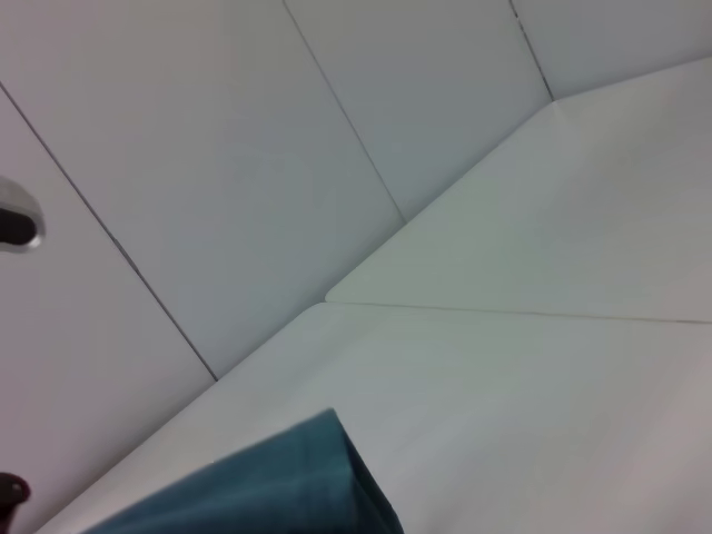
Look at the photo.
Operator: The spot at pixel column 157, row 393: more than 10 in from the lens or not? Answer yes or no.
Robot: yes
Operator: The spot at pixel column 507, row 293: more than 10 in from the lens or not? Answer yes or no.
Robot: yes
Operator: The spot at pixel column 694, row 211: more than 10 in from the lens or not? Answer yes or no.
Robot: yes
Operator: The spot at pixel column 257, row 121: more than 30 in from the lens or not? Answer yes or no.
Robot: yes
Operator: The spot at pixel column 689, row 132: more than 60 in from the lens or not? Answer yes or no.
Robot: no
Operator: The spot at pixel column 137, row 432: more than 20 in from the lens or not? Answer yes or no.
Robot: yes
